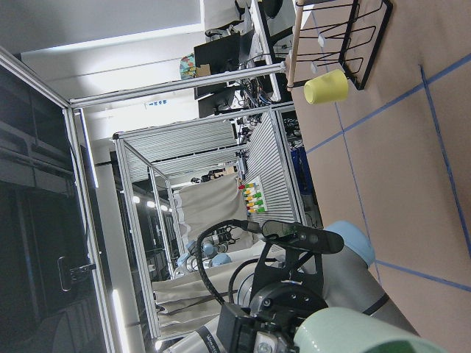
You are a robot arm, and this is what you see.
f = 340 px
> Find the true width of the yellow cup. (Unit: millimeters)
about 62mm
> how long the yellow cup is, in millimeters?
about 102mm
